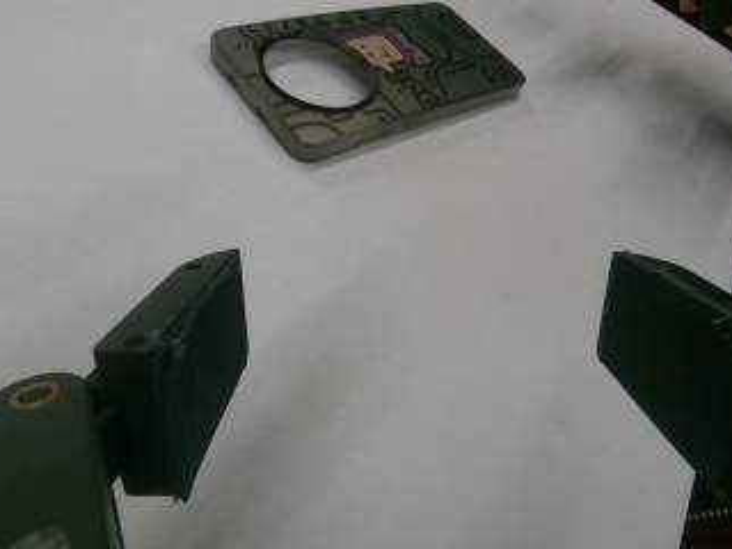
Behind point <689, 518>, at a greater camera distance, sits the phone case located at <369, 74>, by 2.5 inches.
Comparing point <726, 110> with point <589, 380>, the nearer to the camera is point <589, 380>.
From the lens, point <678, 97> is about 14.6 inches away.
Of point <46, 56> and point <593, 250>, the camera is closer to point <46, 56>.
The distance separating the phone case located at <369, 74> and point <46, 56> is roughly 5.4 inches.
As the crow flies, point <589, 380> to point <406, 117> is 5.5 inches.
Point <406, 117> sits 9.2 inches from the camera.
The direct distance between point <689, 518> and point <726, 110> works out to 13.4 inches.
